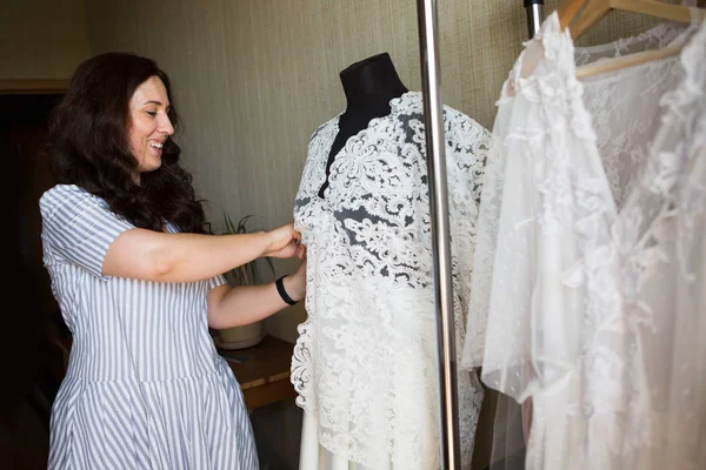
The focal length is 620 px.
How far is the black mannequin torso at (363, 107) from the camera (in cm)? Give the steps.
Endpoints: (404, 86), (317, 195)
Physical span ≈ 25.4 cm
Span in the image = sqrt((404 - 317)^2 + (195 - 86)^2) = 139 px
Depth = focal length * physical span / span in the image = 620 * 25.4 / 139 = 113.3 cm
